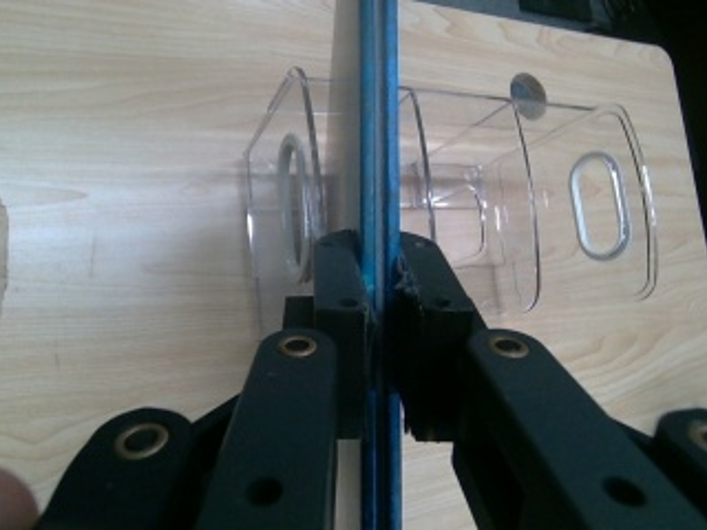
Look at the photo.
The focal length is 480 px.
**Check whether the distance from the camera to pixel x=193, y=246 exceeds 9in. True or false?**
True.

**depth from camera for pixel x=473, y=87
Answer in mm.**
Close to 491mm.

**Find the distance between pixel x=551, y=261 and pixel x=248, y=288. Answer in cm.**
Around 31.0cm.

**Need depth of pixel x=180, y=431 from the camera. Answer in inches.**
2.4in or so.

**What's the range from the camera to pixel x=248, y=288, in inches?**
14.1in or so.

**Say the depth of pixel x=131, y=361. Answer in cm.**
Pixel x=131, y=361 sits about 31.8cm away.

